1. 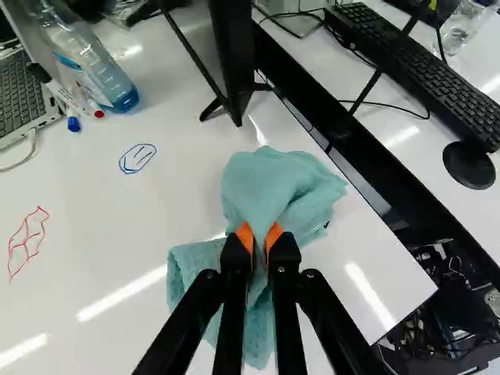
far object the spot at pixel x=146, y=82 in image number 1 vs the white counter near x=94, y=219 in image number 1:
the spot at pixel x=146, y=82 in image number 1
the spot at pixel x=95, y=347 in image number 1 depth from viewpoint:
0.23 metres
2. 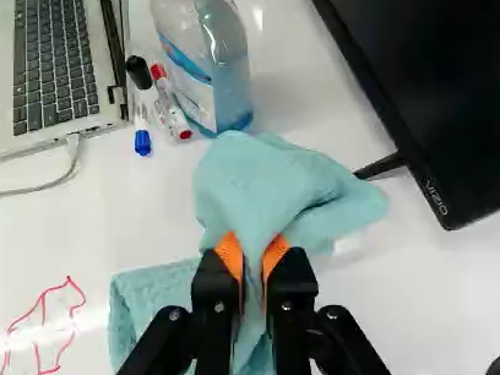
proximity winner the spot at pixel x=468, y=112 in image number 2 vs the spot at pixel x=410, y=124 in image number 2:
the spot at pixel x=468, y=112 in image number 2
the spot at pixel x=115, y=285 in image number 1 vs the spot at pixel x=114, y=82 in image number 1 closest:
the spot at pixel x=115, y=285 in image number 1
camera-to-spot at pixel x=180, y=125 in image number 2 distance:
0.34 metres
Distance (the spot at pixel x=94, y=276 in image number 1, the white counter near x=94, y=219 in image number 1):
0.09 metres
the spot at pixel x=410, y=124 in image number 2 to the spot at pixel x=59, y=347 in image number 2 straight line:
0.38 metres
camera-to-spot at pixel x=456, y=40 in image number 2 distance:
0.20 metres
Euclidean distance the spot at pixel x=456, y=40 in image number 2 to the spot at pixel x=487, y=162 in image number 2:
0.09 metres
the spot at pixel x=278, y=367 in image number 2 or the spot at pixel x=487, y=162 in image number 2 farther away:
the spot at pixel x=487, y=162 in image number 2
